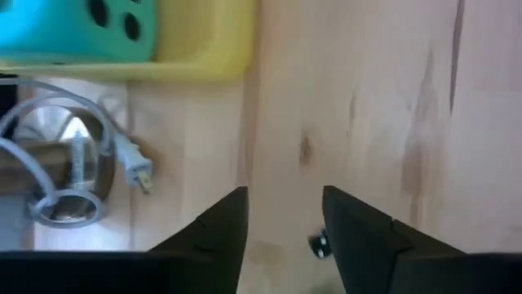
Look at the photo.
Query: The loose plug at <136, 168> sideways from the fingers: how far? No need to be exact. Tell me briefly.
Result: 103 mm to the left, approximately.
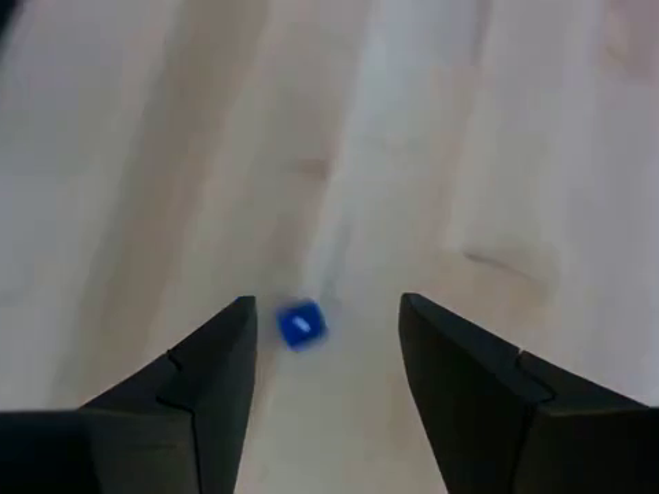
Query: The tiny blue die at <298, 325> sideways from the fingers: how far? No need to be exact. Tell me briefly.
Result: 10 mm to the left, approximately.
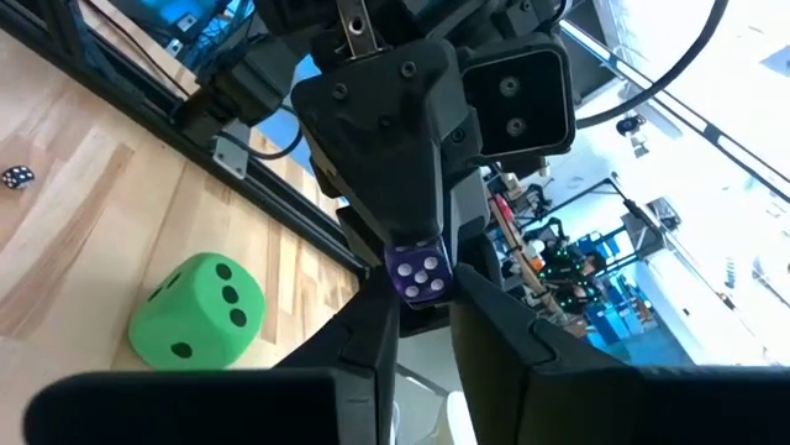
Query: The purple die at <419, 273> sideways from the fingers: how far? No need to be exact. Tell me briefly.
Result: 5 mm to the left, approximately.
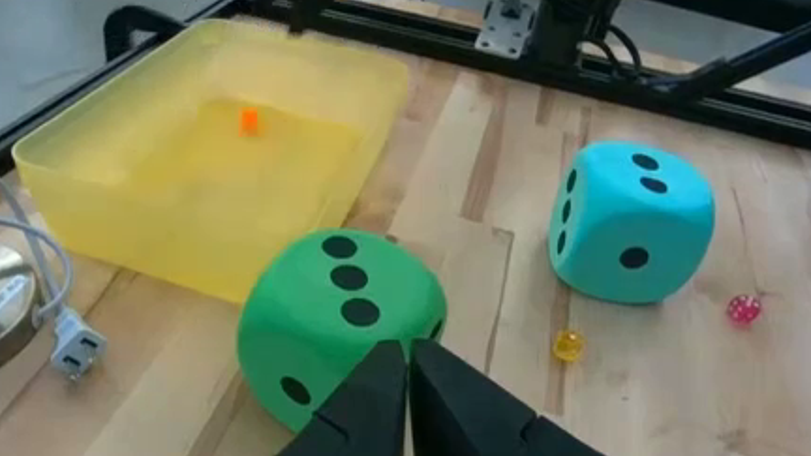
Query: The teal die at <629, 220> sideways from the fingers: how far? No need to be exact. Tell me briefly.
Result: 152 mm to the right, approximately.
